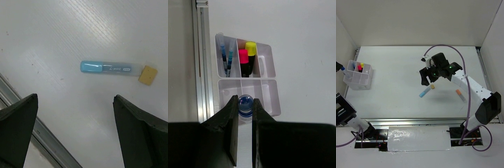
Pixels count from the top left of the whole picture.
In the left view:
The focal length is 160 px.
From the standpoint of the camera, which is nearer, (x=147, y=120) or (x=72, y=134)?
(x=147, y=120)

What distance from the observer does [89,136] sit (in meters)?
0.361

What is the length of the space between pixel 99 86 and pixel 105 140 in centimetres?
11.9

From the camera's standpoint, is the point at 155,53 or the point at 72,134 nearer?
the point at 155,53

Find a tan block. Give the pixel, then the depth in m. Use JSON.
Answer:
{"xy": [148, 75], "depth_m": 0.298}

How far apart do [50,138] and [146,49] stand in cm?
29.3

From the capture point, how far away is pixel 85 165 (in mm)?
377

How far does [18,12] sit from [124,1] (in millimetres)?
224

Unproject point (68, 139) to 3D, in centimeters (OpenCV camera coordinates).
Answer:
(-3.6, 12.6, 37.3)

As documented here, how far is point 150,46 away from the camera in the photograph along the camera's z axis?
0.297m

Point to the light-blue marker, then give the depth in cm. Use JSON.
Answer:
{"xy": [110, 67], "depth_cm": 30.9}

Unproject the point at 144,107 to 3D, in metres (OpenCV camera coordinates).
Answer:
(0.119, 0.047, 0.322)

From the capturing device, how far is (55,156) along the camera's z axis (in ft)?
1.305

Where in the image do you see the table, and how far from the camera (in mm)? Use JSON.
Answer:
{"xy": [69, 17], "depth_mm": 319}

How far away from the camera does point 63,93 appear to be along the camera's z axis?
35.4cm

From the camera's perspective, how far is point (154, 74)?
295 millimetres

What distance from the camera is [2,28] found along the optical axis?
356mm

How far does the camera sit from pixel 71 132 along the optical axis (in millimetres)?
368

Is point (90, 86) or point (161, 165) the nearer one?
point (161, 165)

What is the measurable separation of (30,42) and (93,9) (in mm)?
152
